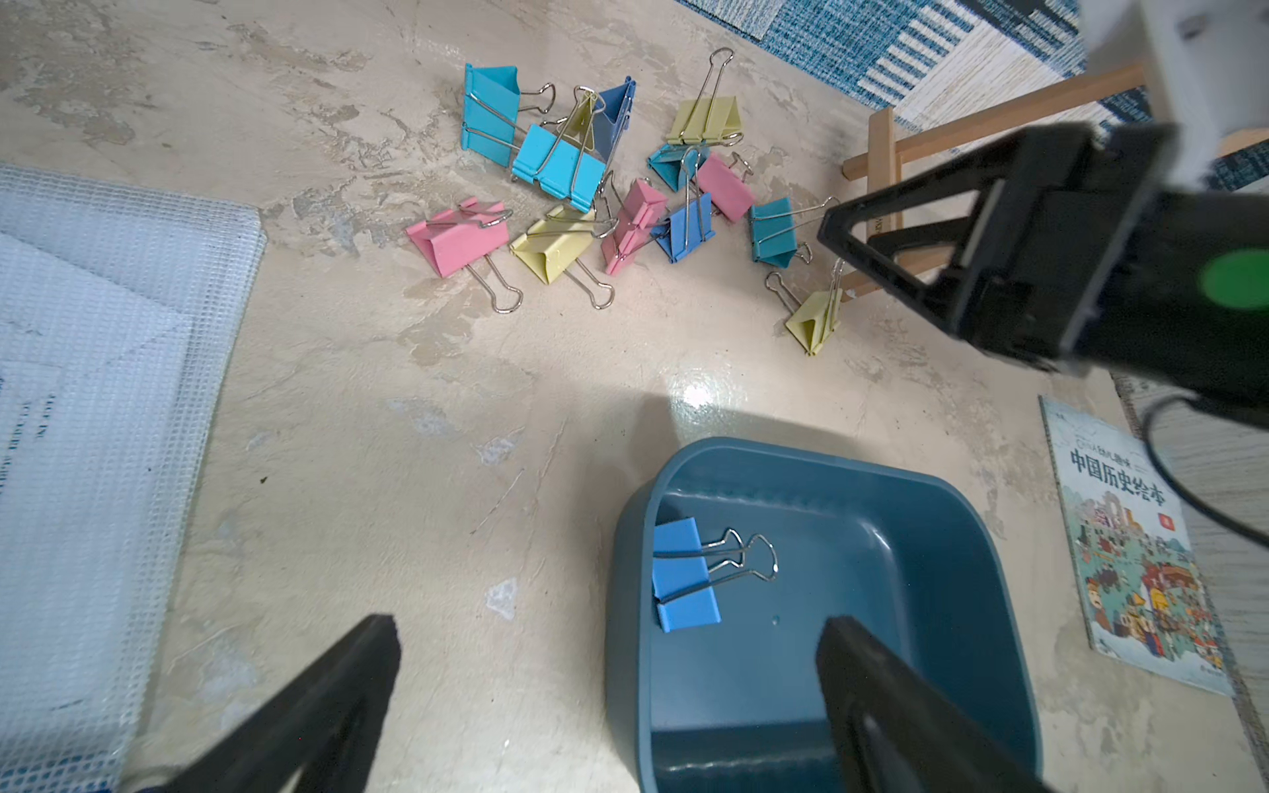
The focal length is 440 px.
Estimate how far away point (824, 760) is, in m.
0.248
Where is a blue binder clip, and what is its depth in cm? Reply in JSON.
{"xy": [491, 89], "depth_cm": 25.7}
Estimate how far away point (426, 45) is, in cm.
30.6
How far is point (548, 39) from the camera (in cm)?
35.6
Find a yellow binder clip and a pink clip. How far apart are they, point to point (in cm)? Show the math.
Yellow binder clip: at (707, 122), depth ≈ 33.8 cm
Pink clip: at (720, 183), depth ≈ 35.2 cm
Gap in the image plane ≈ 4.0 cm
Depth gap = 35.2 - 33.8 = 1.4 cm
Straight-line distance = sqrt(gap in the image plane^2 + depth gap^2) = sqrt(4.0^2 + 1.4^2) = 4.2 cm
